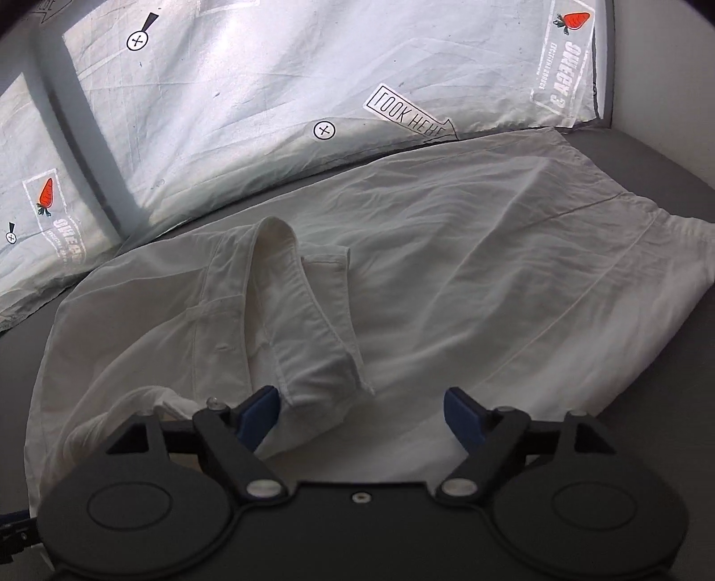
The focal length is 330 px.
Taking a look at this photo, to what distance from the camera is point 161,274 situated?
0.662ft

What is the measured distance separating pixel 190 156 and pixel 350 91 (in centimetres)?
22.6

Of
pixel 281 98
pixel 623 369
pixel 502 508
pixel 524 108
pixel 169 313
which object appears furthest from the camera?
pixel 524 108

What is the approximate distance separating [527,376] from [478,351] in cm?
3.2

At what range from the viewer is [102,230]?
0.375 metres

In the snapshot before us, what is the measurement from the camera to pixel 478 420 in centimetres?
10.5

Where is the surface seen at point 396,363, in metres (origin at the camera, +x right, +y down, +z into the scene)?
(0.018, 0.030, 0.190)

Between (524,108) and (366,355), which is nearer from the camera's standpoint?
(366,355)

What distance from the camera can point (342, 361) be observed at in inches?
5.84

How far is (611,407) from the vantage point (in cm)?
14.7

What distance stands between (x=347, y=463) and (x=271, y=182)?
14.51 inches

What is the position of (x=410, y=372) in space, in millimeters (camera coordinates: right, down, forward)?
(26, 34, 183)

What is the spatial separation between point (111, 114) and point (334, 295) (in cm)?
38.3

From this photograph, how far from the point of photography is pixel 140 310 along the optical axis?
0.193 metres

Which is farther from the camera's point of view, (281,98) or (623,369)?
(281,98)

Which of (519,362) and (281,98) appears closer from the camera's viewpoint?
(519,362)

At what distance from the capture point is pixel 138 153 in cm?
32.0

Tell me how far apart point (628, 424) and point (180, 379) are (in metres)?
0.263

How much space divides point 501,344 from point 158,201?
0.453 meters

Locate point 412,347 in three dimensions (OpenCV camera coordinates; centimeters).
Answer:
(2.8, 2.2, 19.4)

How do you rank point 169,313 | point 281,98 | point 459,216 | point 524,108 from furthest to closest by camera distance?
point 524,108 > point 281,98 > point 459,216 > point 169,313

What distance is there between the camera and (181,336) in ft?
0.603

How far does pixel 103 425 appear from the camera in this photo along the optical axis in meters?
0.120
